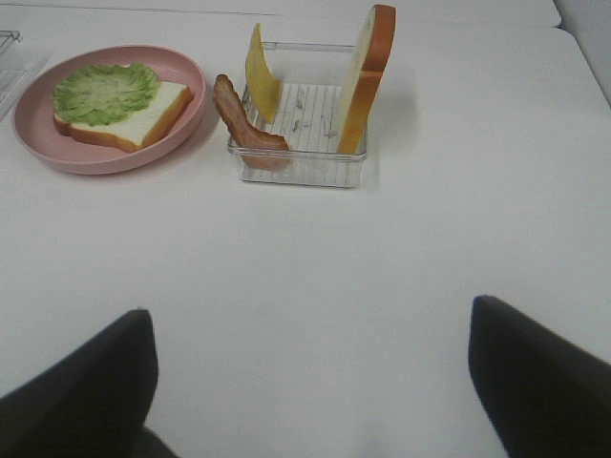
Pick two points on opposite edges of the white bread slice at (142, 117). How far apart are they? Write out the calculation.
Actual size ~ 12.4 cm
Opposite edges: (74, 138), (186, 105)
Apparent size = sqrt((186 - 74)**2 + (138 - 105)**2) = 117 px
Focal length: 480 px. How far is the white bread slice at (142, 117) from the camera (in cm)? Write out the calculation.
Depth = focal length * actual size / apparent size = 480 * 12.4 / 117 = 50.9 cm
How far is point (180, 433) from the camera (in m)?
0.334
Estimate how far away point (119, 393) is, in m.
0.098
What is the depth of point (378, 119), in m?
0.549
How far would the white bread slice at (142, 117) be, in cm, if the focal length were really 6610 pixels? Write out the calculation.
Depth = focal length * actual size / apparent size = 6610 * 12.4 / 117 = 700.5 cm
